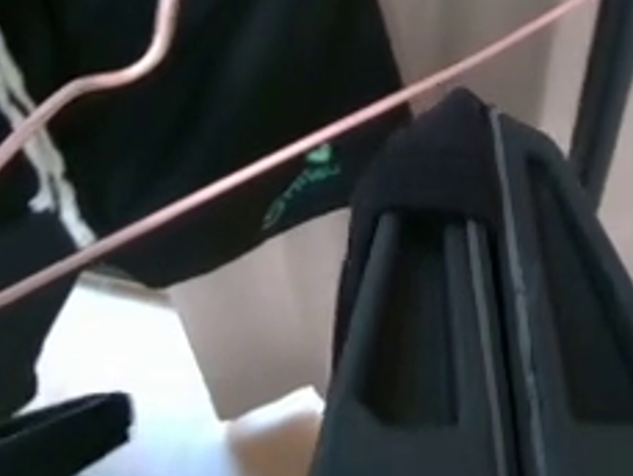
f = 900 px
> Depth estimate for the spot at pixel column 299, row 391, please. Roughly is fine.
about 146 cm
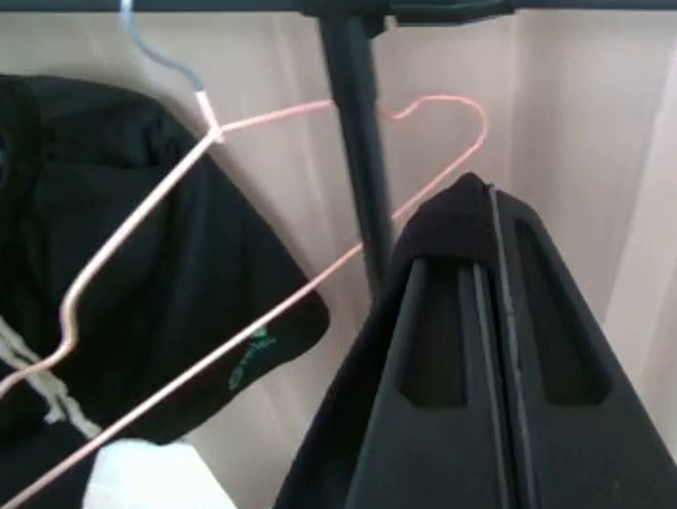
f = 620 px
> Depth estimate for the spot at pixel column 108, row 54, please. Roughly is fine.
about 57 cm
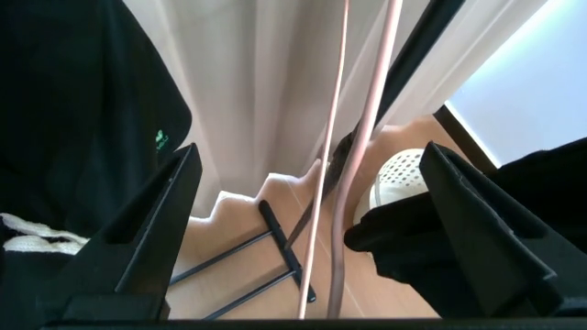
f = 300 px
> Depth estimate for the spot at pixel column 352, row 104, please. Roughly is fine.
about 95 cm
